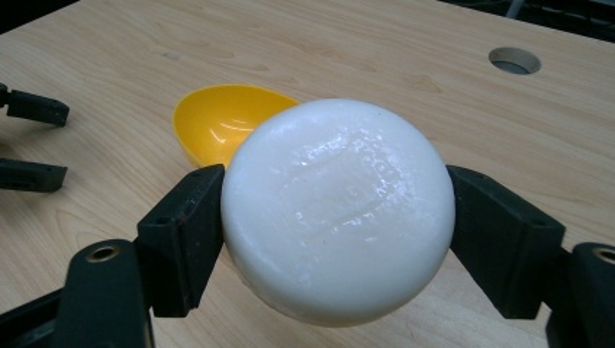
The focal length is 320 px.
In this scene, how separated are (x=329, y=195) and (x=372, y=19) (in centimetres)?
37.0

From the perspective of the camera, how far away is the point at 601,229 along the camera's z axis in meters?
0.208

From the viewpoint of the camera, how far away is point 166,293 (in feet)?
0.224

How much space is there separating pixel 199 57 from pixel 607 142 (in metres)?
0.391

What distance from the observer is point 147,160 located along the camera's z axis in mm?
263

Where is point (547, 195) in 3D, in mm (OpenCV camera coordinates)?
(174, 15, 226)

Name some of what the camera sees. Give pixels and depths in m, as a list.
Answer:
- bowl (221,121): 0.236 m

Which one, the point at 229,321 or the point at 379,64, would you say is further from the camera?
the point at 379,64

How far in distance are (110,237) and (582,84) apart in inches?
16.82

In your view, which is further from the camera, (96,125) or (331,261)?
(96,125)

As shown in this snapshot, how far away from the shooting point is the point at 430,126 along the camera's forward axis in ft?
0.891

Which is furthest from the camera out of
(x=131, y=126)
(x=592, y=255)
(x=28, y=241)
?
(x=131, y=126)

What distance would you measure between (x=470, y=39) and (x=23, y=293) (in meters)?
0.454

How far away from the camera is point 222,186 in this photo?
0.286 ft

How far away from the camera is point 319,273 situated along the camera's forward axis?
7.3 cm

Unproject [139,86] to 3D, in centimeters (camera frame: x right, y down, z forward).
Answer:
(-17.3, -9.1, 32.4)

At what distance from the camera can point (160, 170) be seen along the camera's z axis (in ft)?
0.839

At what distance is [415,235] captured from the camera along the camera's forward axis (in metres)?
0.077
